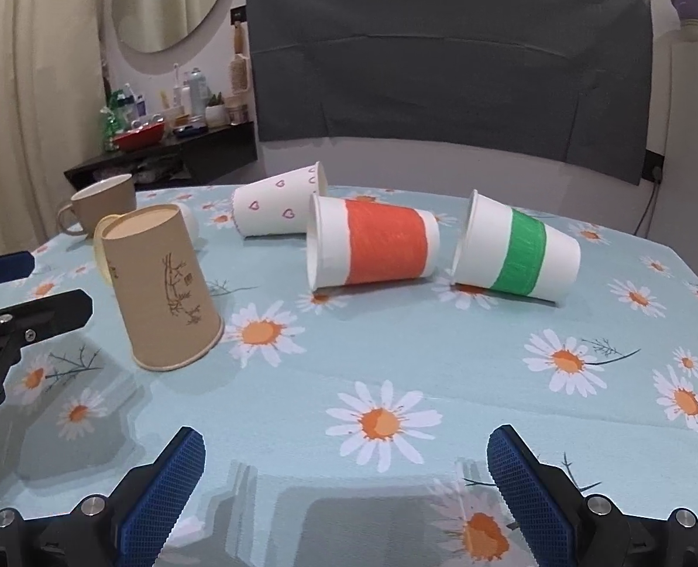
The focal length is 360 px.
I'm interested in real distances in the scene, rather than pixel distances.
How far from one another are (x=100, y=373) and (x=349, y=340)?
0.17m

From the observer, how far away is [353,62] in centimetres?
86.7

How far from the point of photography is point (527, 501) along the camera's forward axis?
0.07 metres

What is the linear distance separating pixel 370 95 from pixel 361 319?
0.86m

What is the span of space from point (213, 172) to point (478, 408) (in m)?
0.96

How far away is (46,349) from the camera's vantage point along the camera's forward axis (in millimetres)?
216

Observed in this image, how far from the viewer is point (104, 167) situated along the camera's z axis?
93.9 cm

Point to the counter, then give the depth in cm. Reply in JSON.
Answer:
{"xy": [460, 363], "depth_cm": 20.1}

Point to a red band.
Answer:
(372, 243)

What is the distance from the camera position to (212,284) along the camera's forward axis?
28.8 cm

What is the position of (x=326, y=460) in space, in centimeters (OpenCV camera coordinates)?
(-1.0, 7.9, 14.8)

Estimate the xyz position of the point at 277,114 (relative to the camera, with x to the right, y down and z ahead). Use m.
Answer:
(-0.216, -0.529, 1.014)

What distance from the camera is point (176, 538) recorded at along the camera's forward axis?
0.11 metres

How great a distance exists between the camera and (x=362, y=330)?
22.9cm

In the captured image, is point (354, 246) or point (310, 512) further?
point (354, 246)

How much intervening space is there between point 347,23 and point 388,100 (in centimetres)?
26.2

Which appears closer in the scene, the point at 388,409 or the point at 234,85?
the point at 388,409

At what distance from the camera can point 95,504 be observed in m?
0.06
